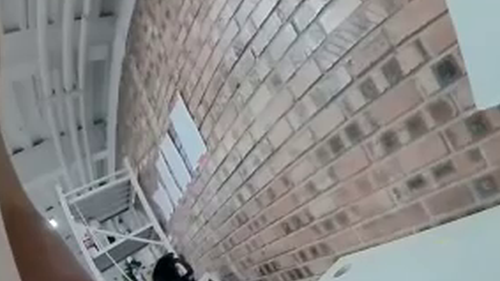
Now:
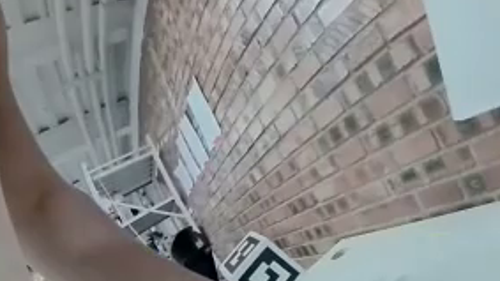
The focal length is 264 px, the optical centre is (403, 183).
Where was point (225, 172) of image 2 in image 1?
[209, 193]
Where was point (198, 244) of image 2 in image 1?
[181, 271]
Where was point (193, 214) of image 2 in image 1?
[173, 242]
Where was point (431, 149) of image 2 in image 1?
[440, 153]
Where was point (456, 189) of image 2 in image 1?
[467, 193]
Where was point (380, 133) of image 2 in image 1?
[385, 140]
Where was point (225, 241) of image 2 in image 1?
[207, 269]
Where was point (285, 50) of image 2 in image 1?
[282, 59]
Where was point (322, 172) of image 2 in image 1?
[320, 186]
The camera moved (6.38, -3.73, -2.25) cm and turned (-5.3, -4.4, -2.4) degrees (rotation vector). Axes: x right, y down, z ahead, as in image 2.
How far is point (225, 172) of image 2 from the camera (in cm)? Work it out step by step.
Same point in image 1: (209, 193)
Lens distortion: too large to triangulate
Depth by eye ~ 116.1 cm
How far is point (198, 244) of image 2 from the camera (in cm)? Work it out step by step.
Same point in image 1: (181, 271)
Lens distortion: too large to triangulate
Depth by eye ~ 123.4 cm
